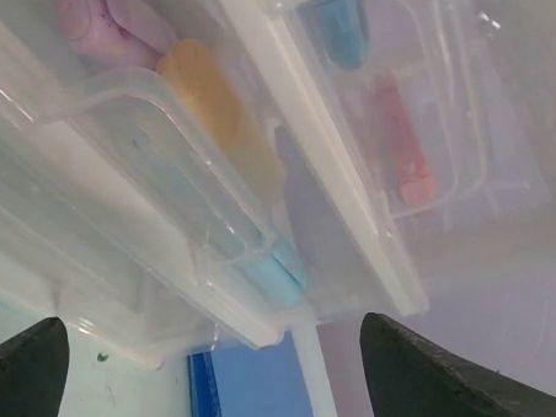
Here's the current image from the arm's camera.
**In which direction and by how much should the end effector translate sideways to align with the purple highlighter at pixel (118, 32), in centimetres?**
About 2.6 centimetres to the left.

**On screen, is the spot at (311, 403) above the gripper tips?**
No.

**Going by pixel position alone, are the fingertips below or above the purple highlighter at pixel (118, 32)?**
The fingertips appear below the purple highlighter at pixel (118, 32) in the photo.

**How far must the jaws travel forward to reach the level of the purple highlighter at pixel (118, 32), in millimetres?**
That'd be 61 millimetres.

